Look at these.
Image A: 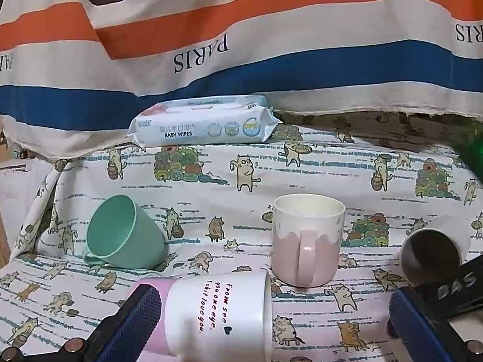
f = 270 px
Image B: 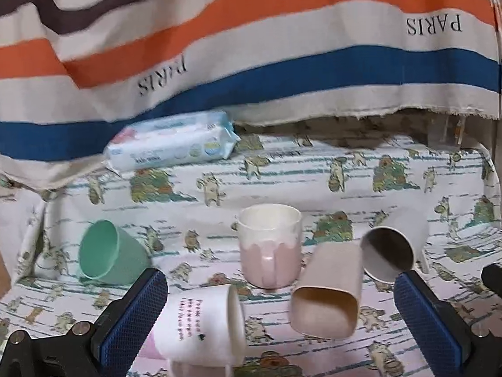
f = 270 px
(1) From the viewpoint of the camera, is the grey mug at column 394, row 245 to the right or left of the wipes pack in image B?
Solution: Right.
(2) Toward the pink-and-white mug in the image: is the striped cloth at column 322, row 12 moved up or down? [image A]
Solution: Down.
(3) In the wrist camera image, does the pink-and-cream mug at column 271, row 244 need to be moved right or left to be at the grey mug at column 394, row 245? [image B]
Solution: Right.
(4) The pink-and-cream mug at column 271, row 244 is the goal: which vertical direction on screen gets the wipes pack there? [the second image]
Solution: Down.
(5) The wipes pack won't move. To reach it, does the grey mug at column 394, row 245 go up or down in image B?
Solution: Up.
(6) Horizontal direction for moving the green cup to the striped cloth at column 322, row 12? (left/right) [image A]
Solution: Right.
